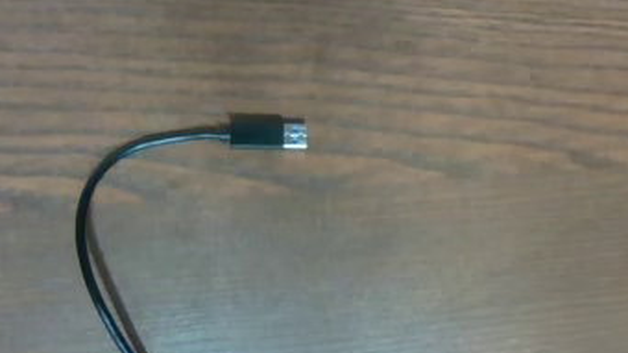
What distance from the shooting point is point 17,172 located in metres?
0.320

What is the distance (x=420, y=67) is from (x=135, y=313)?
20.1cm

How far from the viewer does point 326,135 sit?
334 millimetres

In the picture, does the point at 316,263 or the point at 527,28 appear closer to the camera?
the point at 316,263

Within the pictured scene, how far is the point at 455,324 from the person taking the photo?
0.331 meters

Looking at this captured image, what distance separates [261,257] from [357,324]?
2.49 inches

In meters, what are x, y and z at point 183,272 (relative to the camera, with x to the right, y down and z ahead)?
(-0.065, 0.050, 0.322)

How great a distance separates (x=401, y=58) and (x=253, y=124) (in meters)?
0.091

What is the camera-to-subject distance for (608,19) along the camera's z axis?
355 millimetres

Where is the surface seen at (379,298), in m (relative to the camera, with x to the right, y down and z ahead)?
(0.037, 0.067, 0.329)

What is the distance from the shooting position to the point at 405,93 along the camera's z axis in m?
0.340

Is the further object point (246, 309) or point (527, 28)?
point (527, 28)

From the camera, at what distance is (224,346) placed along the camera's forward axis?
1.052 ft

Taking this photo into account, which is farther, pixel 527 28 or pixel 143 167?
pixel 527 28

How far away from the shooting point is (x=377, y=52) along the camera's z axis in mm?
340

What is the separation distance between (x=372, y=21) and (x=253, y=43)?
0.219ft

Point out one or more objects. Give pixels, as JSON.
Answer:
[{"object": "black cable", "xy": [104, 309]}]

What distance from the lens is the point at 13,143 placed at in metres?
0.321
